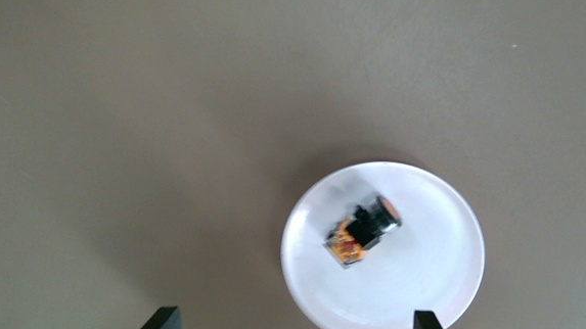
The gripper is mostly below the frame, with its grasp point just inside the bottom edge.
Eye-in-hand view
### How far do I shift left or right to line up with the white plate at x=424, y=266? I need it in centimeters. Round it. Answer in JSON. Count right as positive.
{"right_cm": 11}

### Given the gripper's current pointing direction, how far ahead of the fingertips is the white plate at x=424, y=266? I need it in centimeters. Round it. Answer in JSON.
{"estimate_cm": 21}

